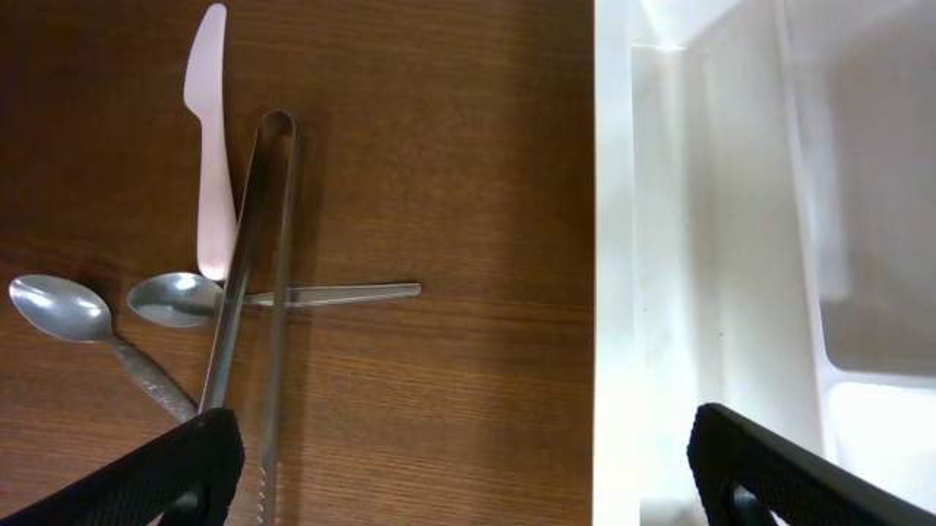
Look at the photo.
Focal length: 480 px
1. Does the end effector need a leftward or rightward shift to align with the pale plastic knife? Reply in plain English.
With the gripper as reference, the pale plastic knife sits to the left.
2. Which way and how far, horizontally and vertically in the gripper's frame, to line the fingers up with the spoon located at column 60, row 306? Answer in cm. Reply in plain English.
To center the spoon located at column 60, row 306 on the tool axis, the gripper moves 19.5 cm left and 4.4 cm down.
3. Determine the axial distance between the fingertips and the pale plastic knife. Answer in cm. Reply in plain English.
Counting only the direction the gripper points, the pale plastic knife is ahead of the jaw tips by 22.7 cm.
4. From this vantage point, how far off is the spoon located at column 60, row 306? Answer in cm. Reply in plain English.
The distance from the camera to the spoon located at column 60, row 306 comes out to 22.4 cm.
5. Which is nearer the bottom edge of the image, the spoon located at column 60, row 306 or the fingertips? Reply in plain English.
The fingertips are nearer the bottom of the image than the spoon located at column 60, row 306.
